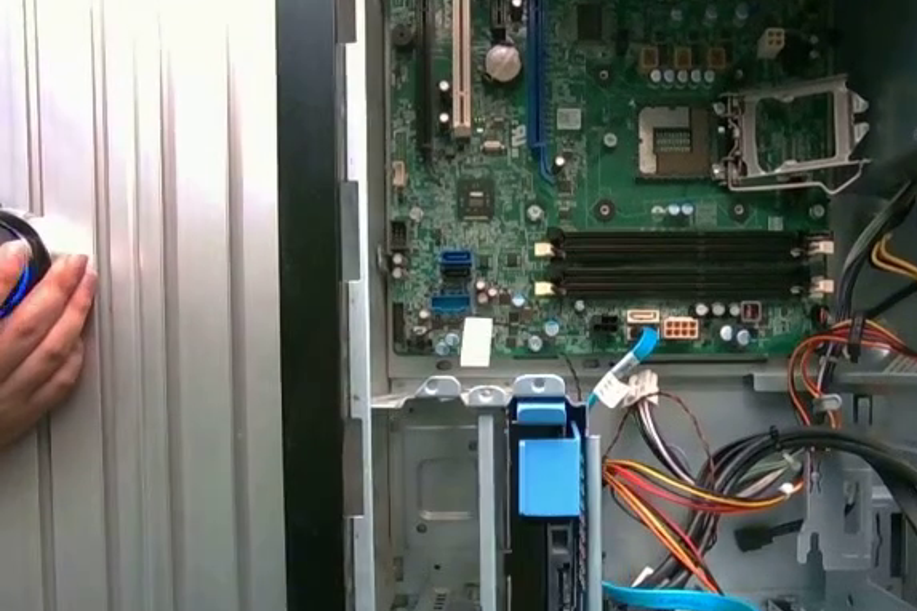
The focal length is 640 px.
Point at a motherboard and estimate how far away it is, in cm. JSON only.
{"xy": [610, 162], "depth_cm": 34.7}
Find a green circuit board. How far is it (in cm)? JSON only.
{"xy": [628, 61], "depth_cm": 34.5}
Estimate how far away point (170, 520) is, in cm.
37.3
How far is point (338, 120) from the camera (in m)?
0.195
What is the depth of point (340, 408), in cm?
19.7
